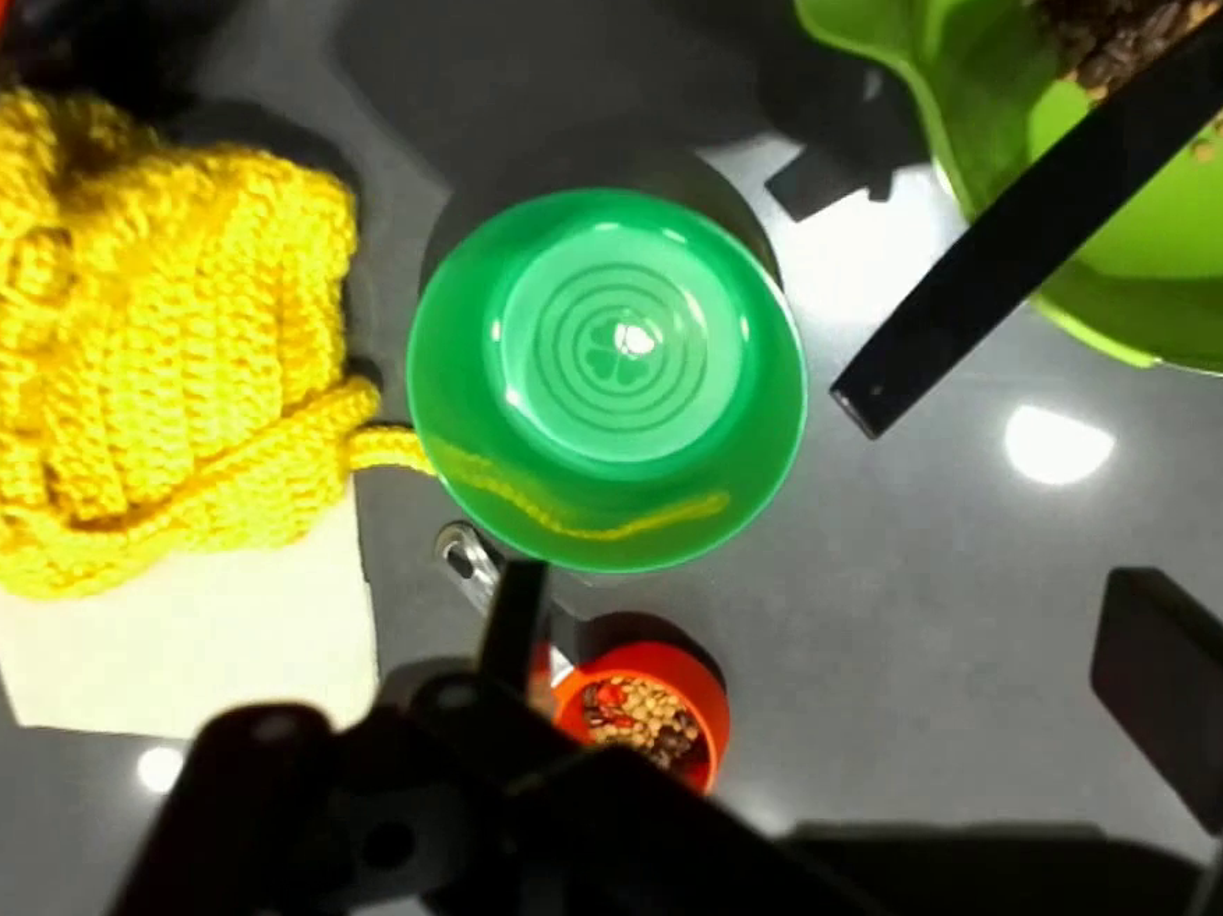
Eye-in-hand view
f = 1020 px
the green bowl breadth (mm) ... 124
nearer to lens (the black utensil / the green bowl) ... black utensil
